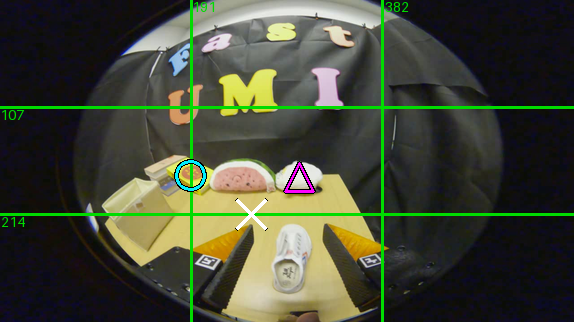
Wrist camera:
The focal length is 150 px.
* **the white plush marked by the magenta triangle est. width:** 19.3 cm
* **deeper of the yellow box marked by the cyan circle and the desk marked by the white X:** the yellow box
